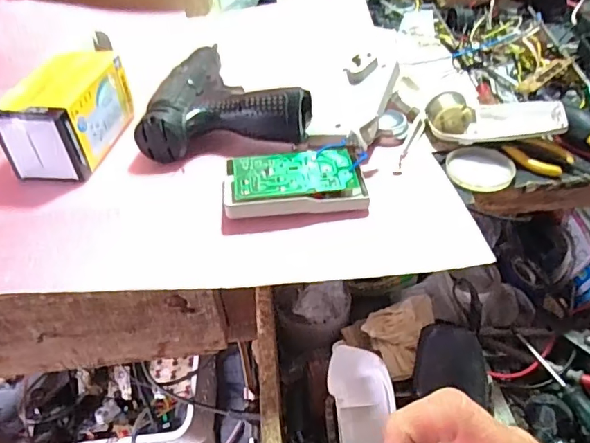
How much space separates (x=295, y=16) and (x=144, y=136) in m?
0.293

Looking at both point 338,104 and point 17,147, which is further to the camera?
point 338,104

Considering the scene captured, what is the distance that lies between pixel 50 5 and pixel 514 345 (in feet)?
2.122

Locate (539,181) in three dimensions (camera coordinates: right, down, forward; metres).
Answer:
(0.205, -0.034, 0.407)

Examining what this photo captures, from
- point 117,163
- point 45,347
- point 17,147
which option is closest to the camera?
point 17,147

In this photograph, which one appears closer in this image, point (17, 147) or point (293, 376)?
point (17, 147)

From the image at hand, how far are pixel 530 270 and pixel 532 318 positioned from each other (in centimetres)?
6.0

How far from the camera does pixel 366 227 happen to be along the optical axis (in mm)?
379

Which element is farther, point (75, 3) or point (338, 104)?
point (75, 3)

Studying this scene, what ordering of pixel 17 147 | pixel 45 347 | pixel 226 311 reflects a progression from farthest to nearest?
1. pixel 226 311
2. pixel 45 347
3. pixel 17 147

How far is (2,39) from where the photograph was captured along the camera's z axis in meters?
0.567

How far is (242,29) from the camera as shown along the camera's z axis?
60.5 centimetres

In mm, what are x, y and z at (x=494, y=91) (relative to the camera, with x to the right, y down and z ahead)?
(205, -135, 500)

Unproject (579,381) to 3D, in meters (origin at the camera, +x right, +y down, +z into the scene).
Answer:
(0.254, 0.143, 0.433)

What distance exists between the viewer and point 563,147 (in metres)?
0.436

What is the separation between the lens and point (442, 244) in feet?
1.174

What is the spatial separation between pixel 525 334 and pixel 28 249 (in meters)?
0.452

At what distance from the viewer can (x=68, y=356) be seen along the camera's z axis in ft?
1.653

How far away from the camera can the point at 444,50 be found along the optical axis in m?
0.559

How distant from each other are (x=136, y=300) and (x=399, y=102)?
31.8 cm

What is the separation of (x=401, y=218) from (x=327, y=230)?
59mm

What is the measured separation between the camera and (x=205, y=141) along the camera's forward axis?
47.3 cm

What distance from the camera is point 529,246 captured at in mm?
522
